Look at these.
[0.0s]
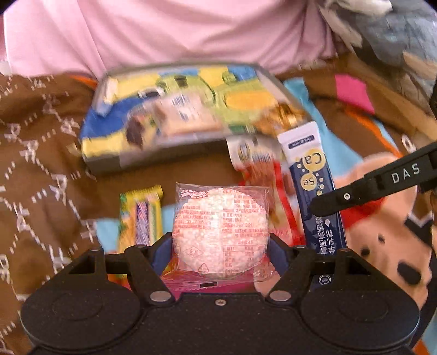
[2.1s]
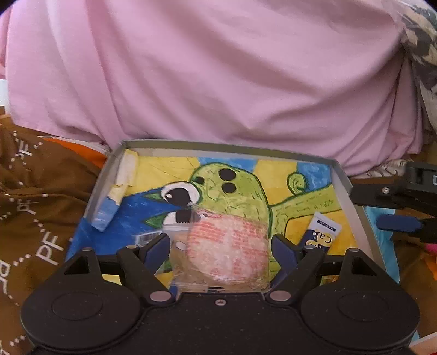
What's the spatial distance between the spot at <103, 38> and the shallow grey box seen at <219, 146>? 23.5 cm
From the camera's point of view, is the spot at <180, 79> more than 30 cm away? nope
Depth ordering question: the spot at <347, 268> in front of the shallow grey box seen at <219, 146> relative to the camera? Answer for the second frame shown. yep
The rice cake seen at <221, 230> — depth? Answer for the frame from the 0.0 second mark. 13.8 cm
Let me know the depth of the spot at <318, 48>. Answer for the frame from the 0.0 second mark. 41.5 cm
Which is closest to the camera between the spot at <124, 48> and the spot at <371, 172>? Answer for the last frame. the spot at <124, 48>
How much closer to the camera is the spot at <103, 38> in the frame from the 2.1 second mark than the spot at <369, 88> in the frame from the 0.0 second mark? 12.0 cm
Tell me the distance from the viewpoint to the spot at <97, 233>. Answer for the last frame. 18.9 cm
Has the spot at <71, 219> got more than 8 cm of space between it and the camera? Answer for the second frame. yep
